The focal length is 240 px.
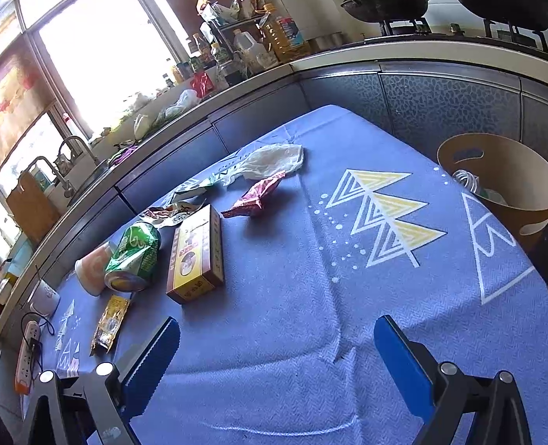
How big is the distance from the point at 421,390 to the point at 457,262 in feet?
0.380

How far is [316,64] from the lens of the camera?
65.7cm

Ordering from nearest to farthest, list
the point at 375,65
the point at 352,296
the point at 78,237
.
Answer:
the point at 352,296
the point at 375,65
the point at 78,237

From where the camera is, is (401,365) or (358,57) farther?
(358,57)

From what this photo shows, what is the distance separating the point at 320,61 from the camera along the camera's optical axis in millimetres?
631

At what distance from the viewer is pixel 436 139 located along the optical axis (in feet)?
1.542

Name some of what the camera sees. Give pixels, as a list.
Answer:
- tan bin (506, 184)
- power strip (27, 356)

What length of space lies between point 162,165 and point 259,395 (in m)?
0.758

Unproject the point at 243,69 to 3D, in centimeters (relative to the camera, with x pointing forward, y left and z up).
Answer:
(98.5, 14.3, 74.3)

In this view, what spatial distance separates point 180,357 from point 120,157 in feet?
2.757

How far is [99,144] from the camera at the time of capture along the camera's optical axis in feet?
3.155

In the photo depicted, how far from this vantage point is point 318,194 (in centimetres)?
25.8

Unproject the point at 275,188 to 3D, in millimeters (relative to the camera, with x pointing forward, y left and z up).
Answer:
(277, -1, 40)

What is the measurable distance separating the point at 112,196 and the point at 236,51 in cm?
87.8

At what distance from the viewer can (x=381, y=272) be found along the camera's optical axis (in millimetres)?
162

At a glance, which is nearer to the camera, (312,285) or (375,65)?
(312,285)

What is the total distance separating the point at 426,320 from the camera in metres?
0.121

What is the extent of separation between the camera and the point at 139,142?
96.5 cm
